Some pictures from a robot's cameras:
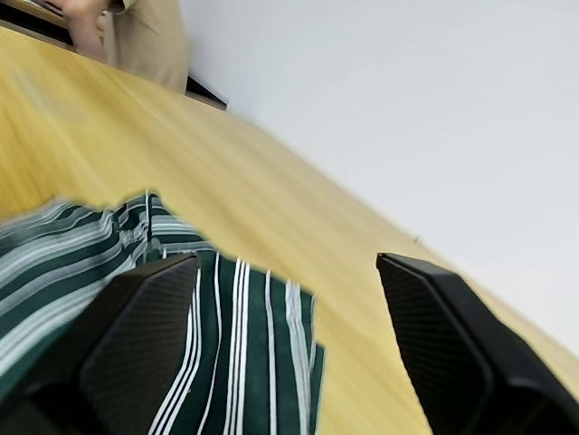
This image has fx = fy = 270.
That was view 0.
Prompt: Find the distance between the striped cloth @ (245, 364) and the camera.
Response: The estimated depth of the striped cloth @ (245, 364) from the camera is 7.8 in.

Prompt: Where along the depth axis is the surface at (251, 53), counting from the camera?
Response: In camera coordinates, the surface at (251, 53) has a depth of 31.9 in.

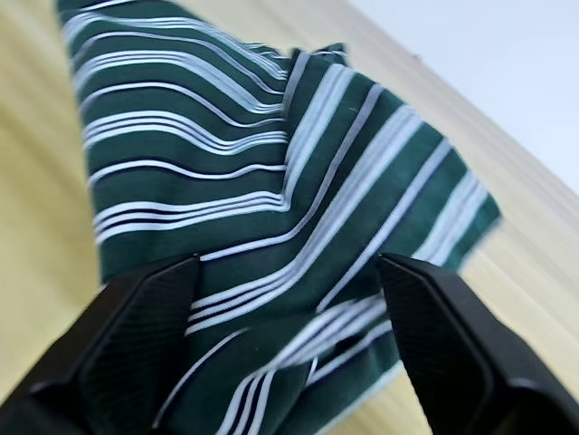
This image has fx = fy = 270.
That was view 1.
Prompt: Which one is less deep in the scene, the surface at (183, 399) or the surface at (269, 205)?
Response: Of the surface at (183, 399) and the surface at (269, 205), nearest the camera position is the surface at (183, 399).

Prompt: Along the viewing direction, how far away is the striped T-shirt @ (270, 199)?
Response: In this image, the depth of the striped T-shirt @ (270, 199) is roughly 4.8 in.

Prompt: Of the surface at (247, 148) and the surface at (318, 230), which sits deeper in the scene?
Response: Ranking the surface at (247, 148) and the surface at (318, 230) by depth, the farther comes out as the surface at (247, 148).

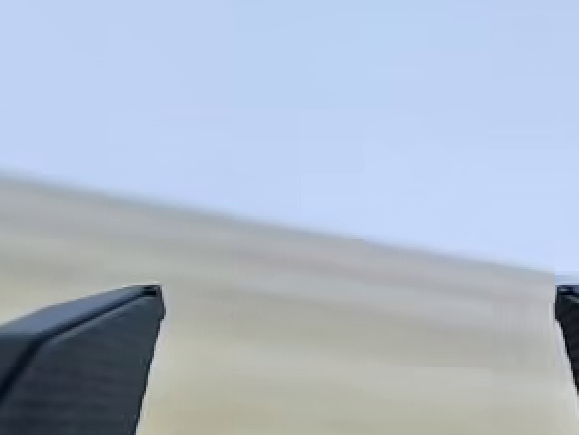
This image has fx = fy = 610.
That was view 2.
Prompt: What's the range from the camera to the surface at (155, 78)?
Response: The image puts the surface at (155, 78) at a depth of 20.7 in.

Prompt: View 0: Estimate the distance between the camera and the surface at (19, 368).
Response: Along the camera's viewing axis, the surface at (19, 368) is 5.4 in out.

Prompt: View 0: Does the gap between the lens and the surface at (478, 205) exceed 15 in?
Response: yep

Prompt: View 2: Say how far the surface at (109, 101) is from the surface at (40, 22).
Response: Taking depth into account, the surface at (109, 101) and the surface at (40, 22) are 2.9 in apart.

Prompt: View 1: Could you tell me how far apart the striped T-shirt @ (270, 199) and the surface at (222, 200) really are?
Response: The distance from the striped T-shirt @ (270, 199) to the surface at (222, 200) is 0.8 in.

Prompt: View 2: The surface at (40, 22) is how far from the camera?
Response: The surface at (40, 22) lies at roughly 20.2 in from the camera.

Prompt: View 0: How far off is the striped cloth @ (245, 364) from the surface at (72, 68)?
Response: The vector from the surface at (72, 68) to the striped cloth @ (245, 364) has a length of 24.3 in.

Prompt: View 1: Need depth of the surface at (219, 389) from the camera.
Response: The distance from the camera to the surface at (219, 389) is 3.2 in.

